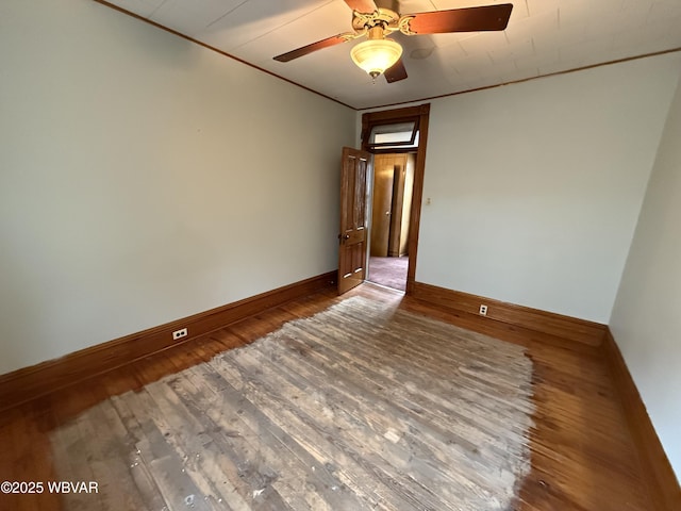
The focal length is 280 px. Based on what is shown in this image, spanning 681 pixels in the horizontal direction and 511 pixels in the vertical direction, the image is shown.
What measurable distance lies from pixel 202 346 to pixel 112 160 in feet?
5.44

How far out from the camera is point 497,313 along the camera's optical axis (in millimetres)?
3268

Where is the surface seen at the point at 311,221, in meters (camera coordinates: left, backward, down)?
(0.39, -3.72, -0.45)

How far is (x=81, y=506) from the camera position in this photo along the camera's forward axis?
4.11 feet

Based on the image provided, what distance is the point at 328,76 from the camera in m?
2.87

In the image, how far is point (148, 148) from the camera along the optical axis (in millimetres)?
2143

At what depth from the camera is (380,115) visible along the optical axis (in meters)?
3.88

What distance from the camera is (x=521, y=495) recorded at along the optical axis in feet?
4.50

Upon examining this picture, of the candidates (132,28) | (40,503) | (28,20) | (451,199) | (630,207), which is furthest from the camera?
(451,199)

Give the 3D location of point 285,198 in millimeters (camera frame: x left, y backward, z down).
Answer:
(652, -3303, -677)

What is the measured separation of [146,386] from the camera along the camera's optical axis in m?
2.01

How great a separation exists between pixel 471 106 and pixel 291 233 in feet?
8.41

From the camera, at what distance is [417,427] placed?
175 centimetres

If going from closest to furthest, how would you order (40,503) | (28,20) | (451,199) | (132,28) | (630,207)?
(40,503), (28,20), (132,28), (630,207), (451,199)

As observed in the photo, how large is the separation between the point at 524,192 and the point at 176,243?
11.4 feet

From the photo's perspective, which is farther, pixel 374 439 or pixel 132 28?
pixel 132 28

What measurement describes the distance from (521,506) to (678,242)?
1.82 metres

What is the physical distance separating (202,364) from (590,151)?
3.93 meters

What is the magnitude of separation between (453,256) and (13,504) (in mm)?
3861

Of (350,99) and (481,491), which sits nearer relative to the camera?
(481,491)

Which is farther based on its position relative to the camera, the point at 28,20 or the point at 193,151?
the point at 193,151

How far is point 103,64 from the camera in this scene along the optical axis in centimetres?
188

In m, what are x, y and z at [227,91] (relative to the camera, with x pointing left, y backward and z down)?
(1.05, -2.56, -1.52)
